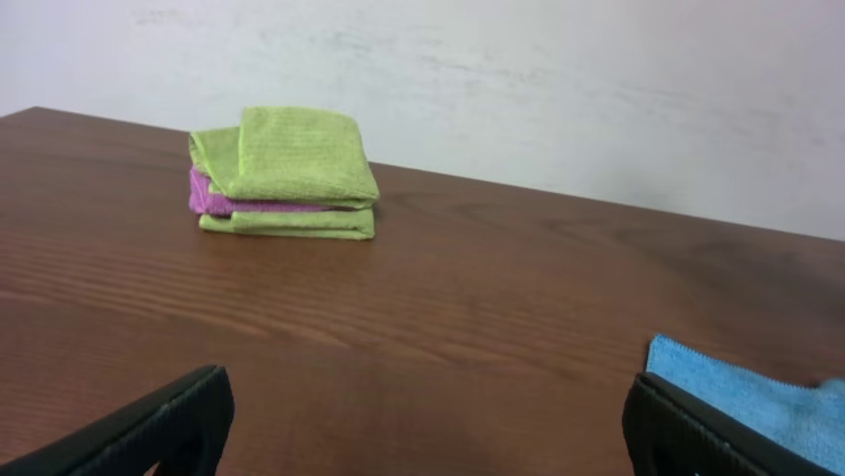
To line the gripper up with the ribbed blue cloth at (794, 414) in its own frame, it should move 290 millimeters to the right and 198 millimeters down.
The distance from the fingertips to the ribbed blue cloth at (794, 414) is 390 millimeters.
